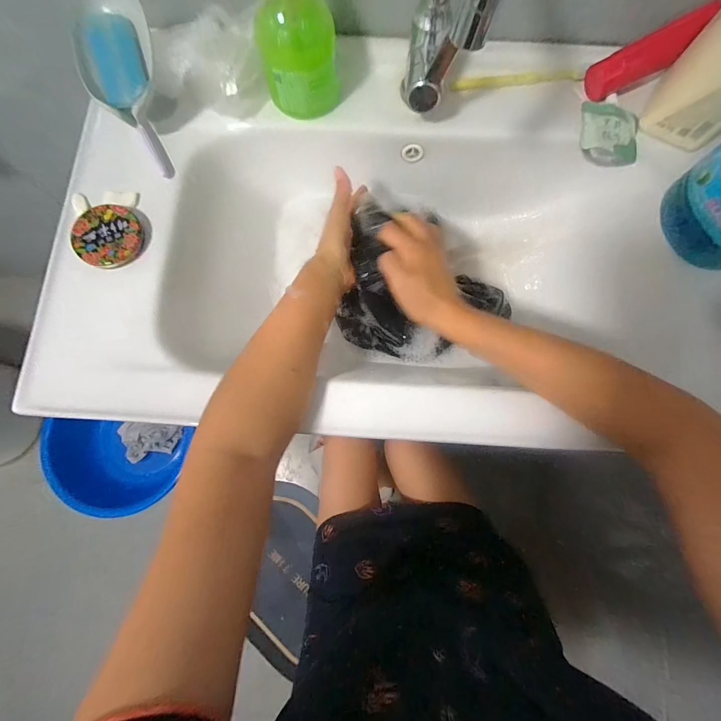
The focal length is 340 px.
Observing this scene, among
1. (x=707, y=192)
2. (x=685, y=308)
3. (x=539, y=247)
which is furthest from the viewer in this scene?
(x=539, y=247)

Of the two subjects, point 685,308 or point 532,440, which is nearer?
point 532,440

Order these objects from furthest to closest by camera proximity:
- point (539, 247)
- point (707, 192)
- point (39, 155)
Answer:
point (39, 155) → point (539, 247) → point (707, 192)

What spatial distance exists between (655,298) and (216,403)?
49.2 centimetres

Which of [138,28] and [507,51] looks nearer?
[138,28]

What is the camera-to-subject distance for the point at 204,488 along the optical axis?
23.8 cm

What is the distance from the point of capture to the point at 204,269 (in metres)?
0.408

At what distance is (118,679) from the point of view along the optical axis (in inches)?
6.30

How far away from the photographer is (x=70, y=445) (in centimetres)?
77.0

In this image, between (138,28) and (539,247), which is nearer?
(138,28)

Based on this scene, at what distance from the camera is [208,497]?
0.234 m

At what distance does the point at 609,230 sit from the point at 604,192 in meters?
0.046

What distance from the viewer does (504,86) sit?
41.6 cm

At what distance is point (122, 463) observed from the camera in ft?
2.786

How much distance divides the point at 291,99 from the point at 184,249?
209mm

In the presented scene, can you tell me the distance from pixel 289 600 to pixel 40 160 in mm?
1198

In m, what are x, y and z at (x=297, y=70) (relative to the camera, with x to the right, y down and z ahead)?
(-0.066, -0.309, 0.361)

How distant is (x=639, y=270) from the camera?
0.408 metres

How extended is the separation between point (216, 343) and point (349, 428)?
0.196m

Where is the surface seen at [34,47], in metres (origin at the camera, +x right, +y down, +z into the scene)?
(-0.581, -0.558, 0.607)

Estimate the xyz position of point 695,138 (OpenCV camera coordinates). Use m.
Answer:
(0.374, -0.247, 0.379)

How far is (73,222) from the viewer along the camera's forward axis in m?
0.375

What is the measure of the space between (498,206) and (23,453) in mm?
1613
